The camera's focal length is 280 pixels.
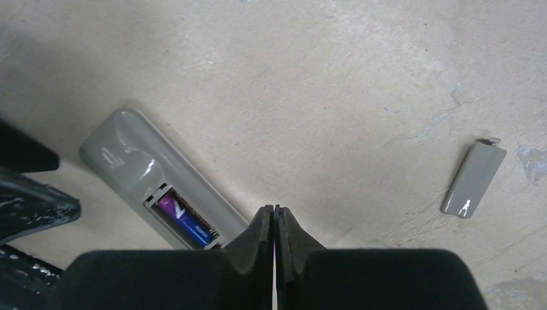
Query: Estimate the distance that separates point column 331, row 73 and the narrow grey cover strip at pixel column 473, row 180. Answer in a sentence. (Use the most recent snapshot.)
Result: As the crow flies, point column 331, row 73 to the narrow grey cover strip at pixel column 473, row 180 is 12.7 centimeters.
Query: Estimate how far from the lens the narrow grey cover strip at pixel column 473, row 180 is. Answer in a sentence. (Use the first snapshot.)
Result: The camera depth at the narrow grey cover strip at pixel column 473, row 180 is 19.8 centimeters.
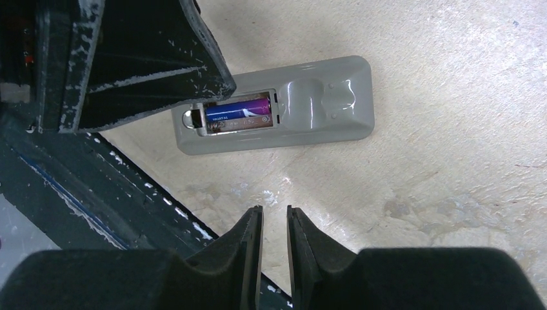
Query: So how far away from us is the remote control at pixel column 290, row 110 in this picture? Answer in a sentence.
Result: The estimated depth of the remote control at pixel column 290, row 110 from the camera is 16.7 centimeters.
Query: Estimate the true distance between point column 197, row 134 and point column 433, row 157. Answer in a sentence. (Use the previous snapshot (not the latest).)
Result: Going straight from point column 197, row 134 to point column 433, row 157 covers 16.8 centimeters.
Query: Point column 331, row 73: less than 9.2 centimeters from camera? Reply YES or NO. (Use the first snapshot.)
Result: NO
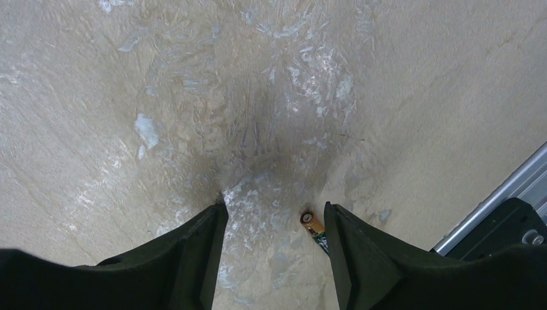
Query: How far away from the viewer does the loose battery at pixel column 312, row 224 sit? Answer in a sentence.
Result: The camera depth at the loose battery at pixel column 312, row 224 is 16.4 centimeters.
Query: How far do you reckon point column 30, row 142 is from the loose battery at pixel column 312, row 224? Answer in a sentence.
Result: Measured point to point, point column 30, row 142 and the loose battery at pixel column 312, row 224 are 14.2 centimeters apart.
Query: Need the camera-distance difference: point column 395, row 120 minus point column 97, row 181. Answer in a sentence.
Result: Behind point column 97, row 181, at a greater camera distance, sits point column 395, row 120, by 2.6 centimeters.
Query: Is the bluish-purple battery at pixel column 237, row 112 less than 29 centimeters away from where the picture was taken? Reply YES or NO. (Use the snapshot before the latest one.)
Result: YES
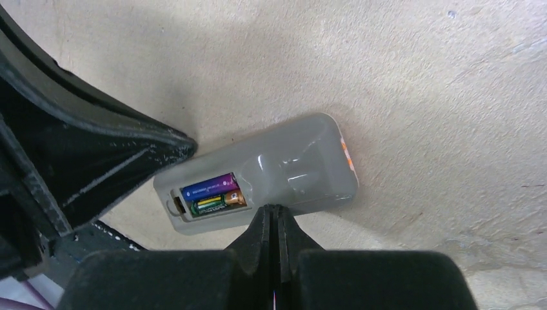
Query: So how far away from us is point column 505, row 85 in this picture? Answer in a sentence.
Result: The depth of point column 505, row 85 is 11.1 centimeters.
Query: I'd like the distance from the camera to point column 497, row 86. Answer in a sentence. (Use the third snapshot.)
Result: The camera depth at point column 497, row 86 is 16.6 centimeters.
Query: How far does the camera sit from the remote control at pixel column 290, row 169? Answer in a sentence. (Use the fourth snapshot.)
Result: The remote control at pixel column 290, row 169 is at a depth of 14.6 centimeters.
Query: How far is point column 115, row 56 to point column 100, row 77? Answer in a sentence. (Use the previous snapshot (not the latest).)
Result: The real-world distance between point column 115, row 56 and point column 100, row 77 is approximately 1.1 centimeters.
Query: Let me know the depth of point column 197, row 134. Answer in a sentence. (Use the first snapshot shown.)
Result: Looking through the camera, point column 197, row 134 is about 19.5 centimeters away.
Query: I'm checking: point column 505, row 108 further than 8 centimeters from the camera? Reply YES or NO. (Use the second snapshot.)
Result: YES
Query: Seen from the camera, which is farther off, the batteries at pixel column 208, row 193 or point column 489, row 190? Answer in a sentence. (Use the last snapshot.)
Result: Of the batteries at pixel column 208, row 193 and point column 489, row 190, the one with the larger depth is the batteries at pixel column 208, row 193.
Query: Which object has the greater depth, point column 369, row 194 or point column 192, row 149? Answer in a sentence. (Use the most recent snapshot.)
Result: Of the two, point column 369, row 194 and point column 192, row 149, the farther is point column 192, row 149.
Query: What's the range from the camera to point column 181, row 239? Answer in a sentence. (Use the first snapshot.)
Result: The camera is separated from point column 181, row 239 by 18.8 centimeters.
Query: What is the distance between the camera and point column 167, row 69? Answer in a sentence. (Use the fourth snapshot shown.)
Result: The range from the camera to point column 167, row 69 is 17.7 centimeters.
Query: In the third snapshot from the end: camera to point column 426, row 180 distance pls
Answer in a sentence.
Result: Relative to the camera, point column 426, row 180 sits at a depth of 17.6 centimeters.
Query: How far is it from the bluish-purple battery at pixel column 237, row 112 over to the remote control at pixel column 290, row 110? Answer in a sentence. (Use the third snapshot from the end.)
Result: The actual distance between the bluish-purple battery at pixel column 237, row 112 and the remote control at pixel column 290, row 110 is close to 3.4 centimeters.
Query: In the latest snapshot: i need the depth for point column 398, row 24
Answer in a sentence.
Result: By my estimate, point column 398, row 24 is 11.9 centimeters from the camera.
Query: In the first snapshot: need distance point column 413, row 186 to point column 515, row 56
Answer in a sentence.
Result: Point column 515, row 56 lies at a distance from point column 413, row 186 of about 11.0 centimeters.
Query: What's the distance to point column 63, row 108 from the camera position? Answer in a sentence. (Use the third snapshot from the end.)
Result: The camera is separated from point column 63, row 108 by 8.9 centimeters.
